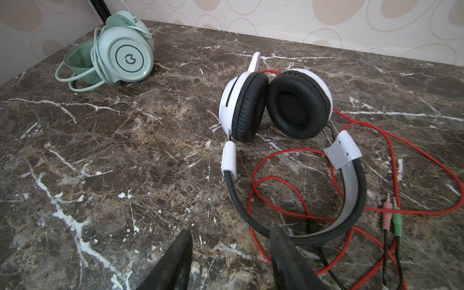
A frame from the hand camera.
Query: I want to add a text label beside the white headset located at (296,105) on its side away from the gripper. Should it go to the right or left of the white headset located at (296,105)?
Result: right
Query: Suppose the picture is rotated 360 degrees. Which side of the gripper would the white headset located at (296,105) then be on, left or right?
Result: right
